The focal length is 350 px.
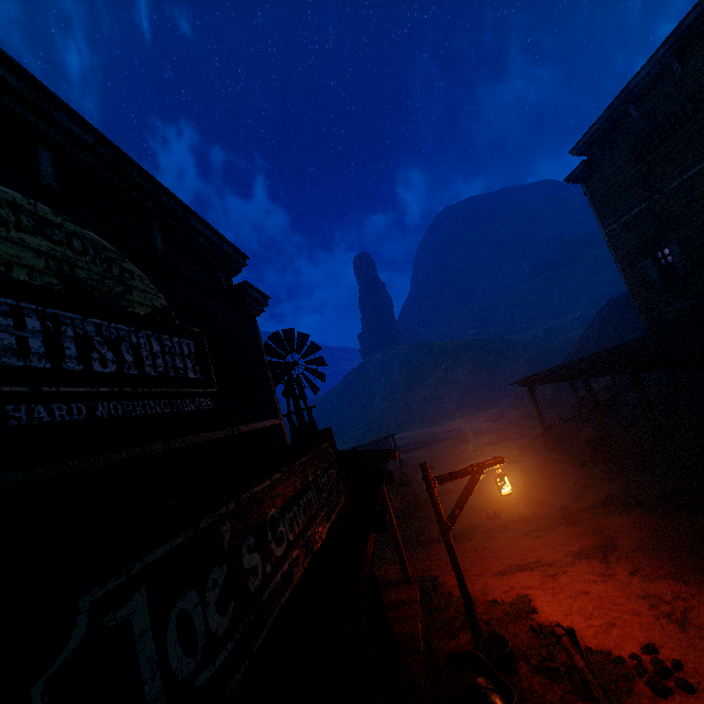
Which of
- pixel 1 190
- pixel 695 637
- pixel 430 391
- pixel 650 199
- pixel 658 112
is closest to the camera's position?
pixel 1 190

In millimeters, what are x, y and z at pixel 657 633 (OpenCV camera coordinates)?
(4936, 4544, 5691)

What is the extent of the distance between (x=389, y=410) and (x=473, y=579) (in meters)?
45.4

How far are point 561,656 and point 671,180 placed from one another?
14.8m

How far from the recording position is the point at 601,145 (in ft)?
47.4

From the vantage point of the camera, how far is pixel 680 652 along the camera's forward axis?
17.2ft

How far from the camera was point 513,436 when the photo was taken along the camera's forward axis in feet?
77.5

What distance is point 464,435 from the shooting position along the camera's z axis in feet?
97.4

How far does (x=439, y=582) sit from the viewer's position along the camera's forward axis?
29.3 ft

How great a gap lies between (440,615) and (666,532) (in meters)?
5.66

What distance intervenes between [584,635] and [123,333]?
28.4 ft

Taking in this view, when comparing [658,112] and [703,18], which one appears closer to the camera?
[703,18]

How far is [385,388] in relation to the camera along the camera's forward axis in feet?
195

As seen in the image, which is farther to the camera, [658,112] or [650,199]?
[650,199]

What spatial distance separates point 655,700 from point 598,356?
12.6 meters

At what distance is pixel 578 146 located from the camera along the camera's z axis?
49.8 feet

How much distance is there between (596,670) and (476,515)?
23.9ft

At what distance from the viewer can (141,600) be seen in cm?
112

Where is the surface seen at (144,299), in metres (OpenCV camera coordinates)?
(-2.80, -0.71, 4.76)

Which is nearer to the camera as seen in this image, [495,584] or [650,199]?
[495,584]

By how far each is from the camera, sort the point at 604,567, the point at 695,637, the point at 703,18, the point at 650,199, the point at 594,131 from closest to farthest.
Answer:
the point at 695,637, the point at 604,567, the point at 703,18, the point at 650,199, the point at 594,131

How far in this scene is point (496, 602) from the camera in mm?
7551

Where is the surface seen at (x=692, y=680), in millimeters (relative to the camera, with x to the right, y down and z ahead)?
(4639, 4475, 4797)
